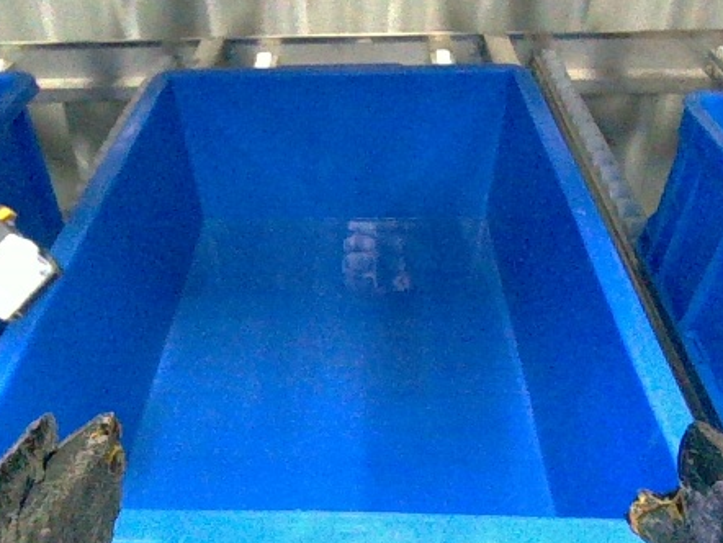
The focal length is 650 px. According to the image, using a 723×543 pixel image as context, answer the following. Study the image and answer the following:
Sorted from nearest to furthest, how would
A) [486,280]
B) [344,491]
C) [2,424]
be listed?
[2,424] → [344,491] → [486,280]

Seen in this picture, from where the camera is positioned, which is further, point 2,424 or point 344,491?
point 344,491

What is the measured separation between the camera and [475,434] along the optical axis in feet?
1.69

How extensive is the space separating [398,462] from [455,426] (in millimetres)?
58

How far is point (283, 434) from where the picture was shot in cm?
51.9

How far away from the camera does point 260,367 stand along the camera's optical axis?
57.6 cm

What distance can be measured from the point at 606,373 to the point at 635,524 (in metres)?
0.30

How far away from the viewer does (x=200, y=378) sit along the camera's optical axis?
0.56 m

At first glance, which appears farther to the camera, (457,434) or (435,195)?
(435,195)

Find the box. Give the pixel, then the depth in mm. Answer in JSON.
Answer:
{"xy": [362, 350], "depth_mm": 592}

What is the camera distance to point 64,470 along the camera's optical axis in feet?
0.27

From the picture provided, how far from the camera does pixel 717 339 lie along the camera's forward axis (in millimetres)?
502

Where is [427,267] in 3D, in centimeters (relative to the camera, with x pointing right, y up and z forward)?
(6.9, 0.4, 68.4)

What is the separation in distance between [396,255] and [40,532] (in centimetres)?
63.1

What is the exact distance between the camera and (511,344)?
0.59 m

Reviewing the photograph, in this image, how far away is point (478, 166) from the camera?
71.0cm

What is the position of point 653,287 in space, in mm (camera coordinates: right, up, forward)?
(253, -14, 569)

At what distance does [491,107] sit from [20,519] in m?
0.65
